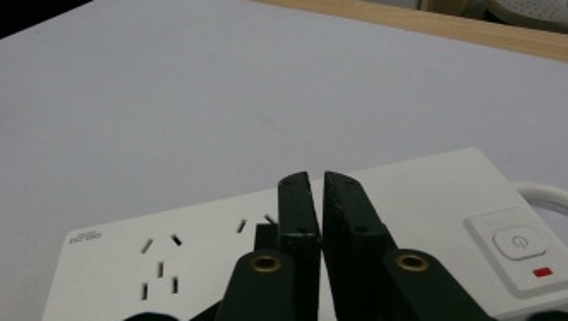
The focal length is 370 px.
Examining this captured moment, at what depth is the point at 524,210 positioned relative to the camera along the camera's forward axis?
16.0cm

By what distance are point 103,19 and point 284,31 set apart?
0.231 metres

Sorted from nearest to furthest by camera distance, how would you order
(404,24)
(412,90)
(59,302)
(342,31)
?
(59,302), (412,90), (342,31), (404,24)

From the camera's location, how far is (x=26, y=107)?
0.314m

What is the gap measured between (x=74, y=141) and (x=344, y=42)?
0.782 feet

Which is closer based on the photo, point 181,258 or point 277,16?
point 181,258

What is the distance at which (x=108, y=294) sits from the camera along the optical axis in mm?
149

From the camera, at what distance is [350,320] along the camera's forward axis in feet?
0.222

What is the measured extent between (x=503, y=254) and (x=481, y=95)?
156 millimetres

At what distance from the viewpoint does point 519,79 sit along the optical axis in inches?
10.78

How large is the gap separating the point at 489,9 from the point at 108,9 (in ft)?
5.331

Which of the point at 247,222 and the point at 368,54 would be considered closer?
the point at 247,222

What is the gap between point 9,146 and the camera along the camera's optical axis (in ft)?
0.902

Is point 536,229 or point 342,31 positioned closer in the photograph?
point 536,229

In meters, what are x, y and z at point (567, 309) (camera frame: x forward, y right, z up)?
(0.135, 0.105, -0.055)

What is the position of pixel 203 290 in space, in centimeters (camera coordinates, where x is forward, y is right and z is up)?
(14.6, -3.2, -5.2)

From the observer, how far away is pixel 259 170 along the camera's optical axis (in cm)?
22.9

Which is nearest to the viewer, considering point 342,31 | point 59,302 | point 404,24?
point 59,302

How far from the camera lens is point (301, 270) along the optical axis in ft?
0.237

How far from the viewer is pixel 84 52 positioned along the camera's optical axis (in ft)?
1.266

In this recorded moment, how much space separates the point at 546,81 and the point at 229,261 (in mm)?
260

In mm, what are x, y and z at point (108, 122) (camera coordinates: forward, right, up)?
(285, -133, 29)

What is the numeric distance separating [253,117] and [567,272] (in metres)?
0.199
